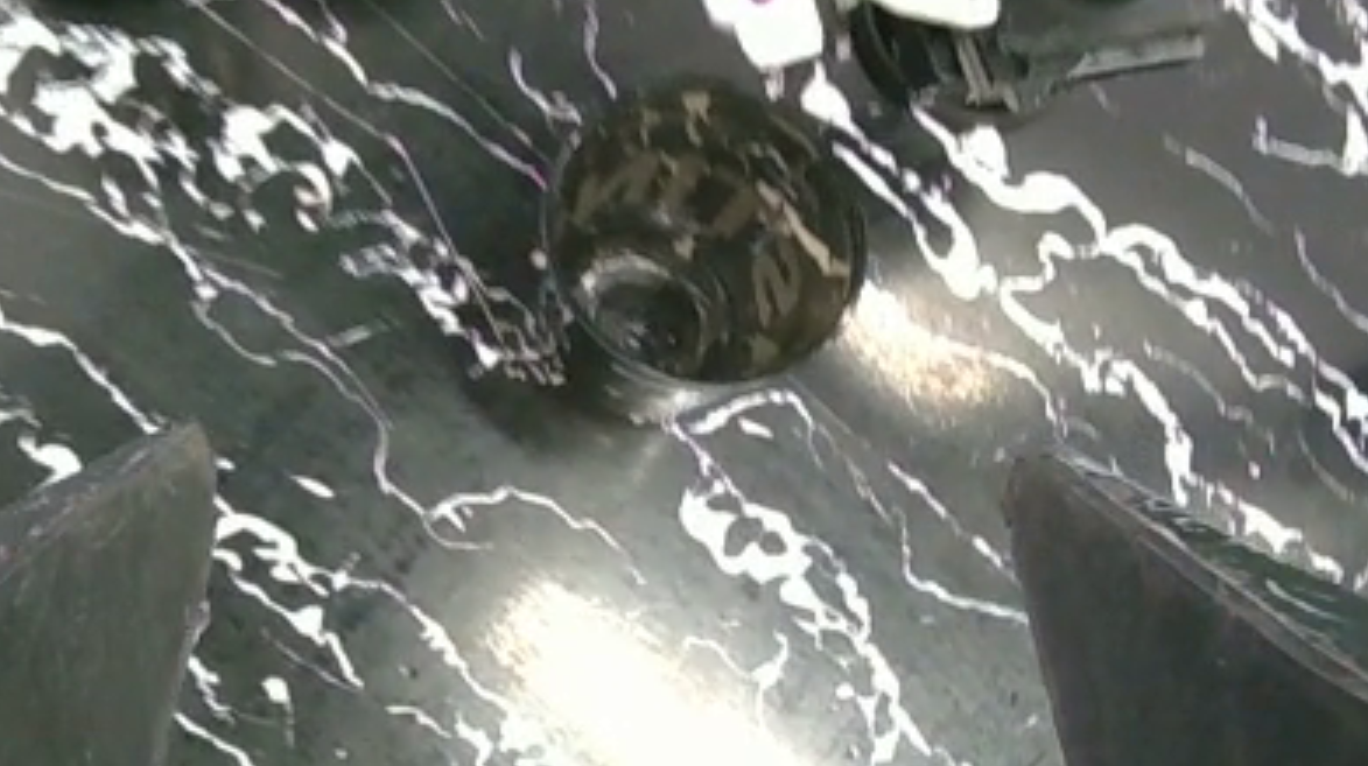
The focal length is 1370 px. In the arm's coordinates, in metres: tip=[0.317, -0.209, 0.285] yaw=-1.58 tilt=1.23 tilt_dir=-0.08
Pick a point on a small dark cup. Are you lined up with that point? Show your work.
Small dark cup: at (708, 236)
Spot straight below the gripper: (439, 686)
Gap right in the image ≈ 0.079 m
Gap up in the image ≈ 0.144 m
Image right, in the arm's axes = (cos(yaw), sin(yaw)) = (cos(-1.58), sin(-1.58)) = (-0.009, -1.000)
Image up, in the arm's axes = (-sin(yaw), cos(yaw)) = (1.000, -0.009)
Move = gap right * image right + gap up * image up = 0.079 * (-0.009, -1.000) + 0.144 * (1.000, -0.009) = (0.143, -0.080) m
Target = tip + move = (0.317, -0.209) + (0.143, -0.080) = (0.460, -0.289) m
Distance to move = sqrt(0.143^2 + (-0.080)^2) = 0.164 m
Lined up (within 0.02 m)? 0.164 >= 0.02, so no
